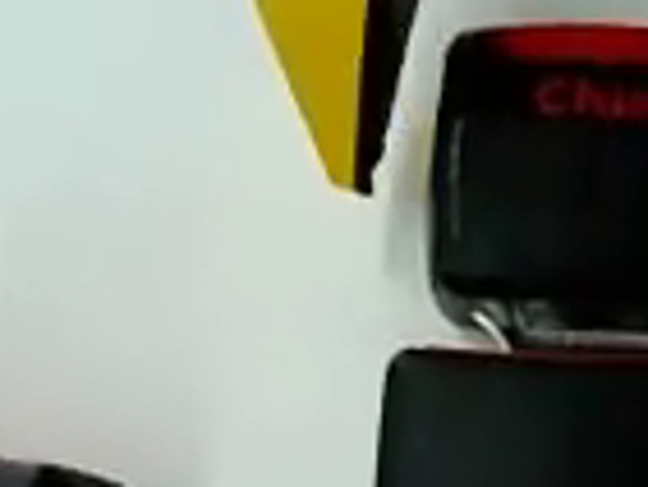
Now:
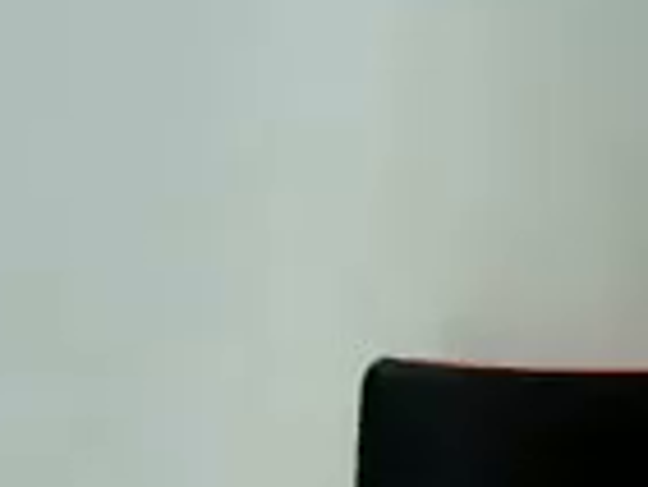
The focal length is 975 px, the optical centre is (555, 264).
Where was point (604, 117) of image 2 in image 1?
[91, 200]
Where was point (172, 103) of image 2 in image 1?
out of view
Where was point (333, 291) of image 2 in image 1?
out of view
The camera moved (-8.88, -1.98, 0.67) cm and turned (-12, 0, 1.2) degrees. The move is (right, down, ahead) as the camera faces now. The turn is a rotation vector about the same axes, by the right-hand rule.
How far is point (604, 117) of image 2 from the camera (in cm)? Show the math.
Same point in image 1: (91, 200)
Lens distortion: too large to triangulate
Depth by eye ~ 14.4 cm
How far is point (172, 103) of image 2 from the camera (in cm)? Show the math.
Same point in image 1: out of view, so can't triangulate
Depth by eye ~ 14.8 cm
